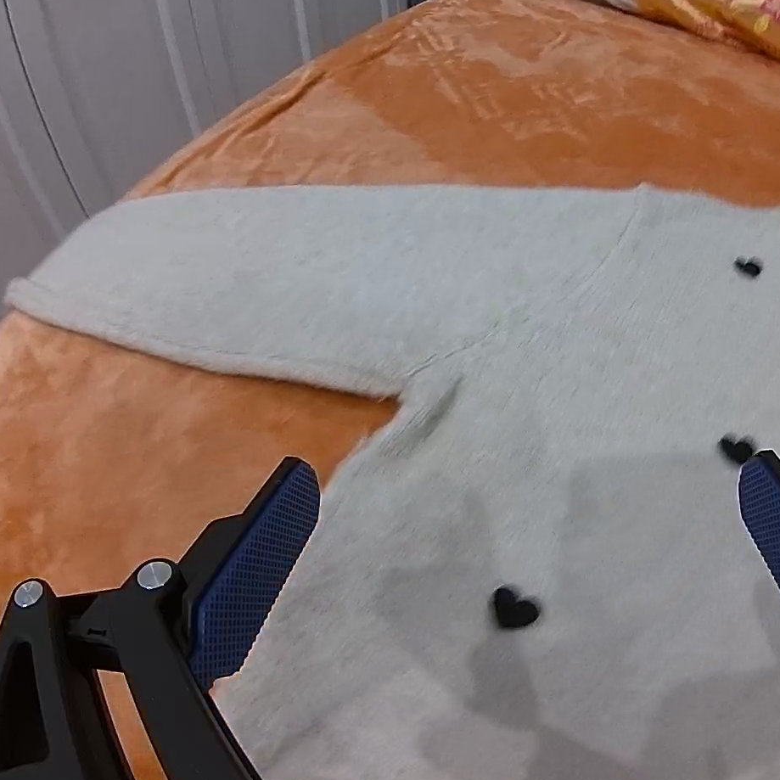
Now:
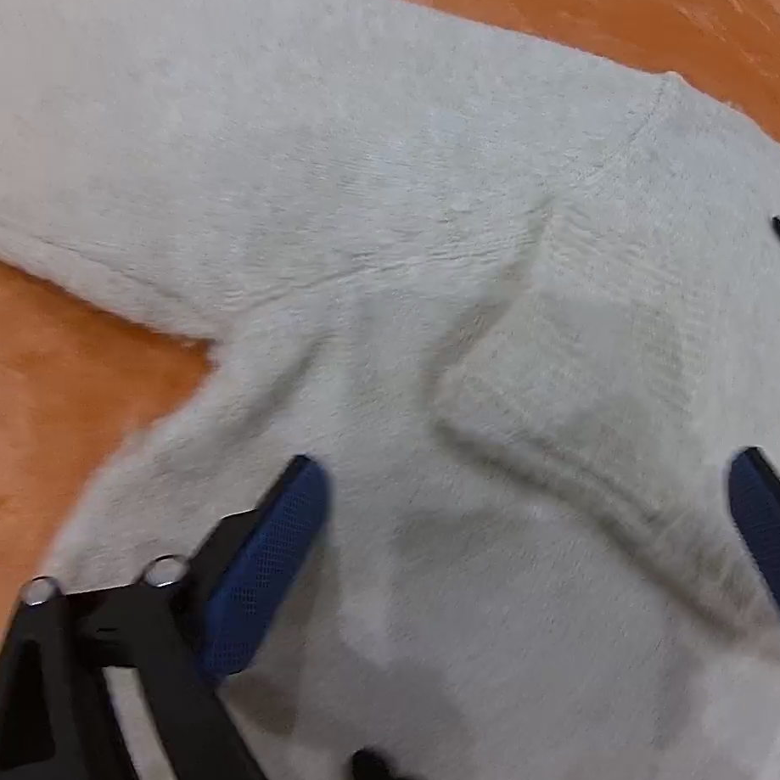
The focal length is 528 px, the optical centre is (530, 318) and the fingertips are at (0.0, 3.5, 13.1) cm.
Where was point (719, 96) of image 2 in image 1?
[683, 186]
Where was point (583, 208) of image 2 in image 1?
[597, 289]
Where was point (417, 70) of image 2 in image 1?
[477, 229]
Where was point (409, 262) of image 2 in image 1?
[498, 337]
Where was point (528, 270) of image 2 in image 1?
[570, 331]
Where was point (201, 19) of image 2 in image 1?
[328, 218]
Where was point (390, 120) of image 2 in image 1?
[469, 264]
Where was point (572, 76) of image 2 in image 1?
[574, 208]
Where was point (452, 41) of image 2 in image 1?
[494, 205]
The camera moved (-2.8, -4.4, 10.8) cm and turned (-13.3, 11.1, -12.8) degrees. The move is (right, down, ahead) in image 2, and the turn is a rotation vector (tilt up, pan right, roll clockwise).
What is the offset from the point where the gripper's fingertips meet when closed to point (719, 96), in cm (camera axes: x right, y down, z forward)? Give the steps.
Same point in image 1: (683, 186)
Lens distortion: too large to triangulate
Estimated depth ≈ 27.7 cm
Right of the camera ≈ 11.1 cm
Down from the camera ≈ -13.1 cm
From the fingertips = (right, down, depth) - fingertips = (11.1, -13.1, 27.7) - (0.0, 3.5, 13.1) = (11.1, -16.6, 14.6) cm
Between the fingers? no
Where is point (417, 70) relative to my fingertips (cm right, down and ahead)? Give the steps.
Same point in image 1: (477, 229)
Lens distortion: too large to triangulate
Estimated depth ≈ 17.9 cm
Right of the camera ≈ -4.3 cm
Down from the camera ≈ -9.3 cm
From the fingertips = (right, down, depth) - fingertips = (-4.3, -9.3, 17.9) - (0.0, 3.5, 13.1) = (-4.3, -12.8, 4.8) cm
Between the fingers? no
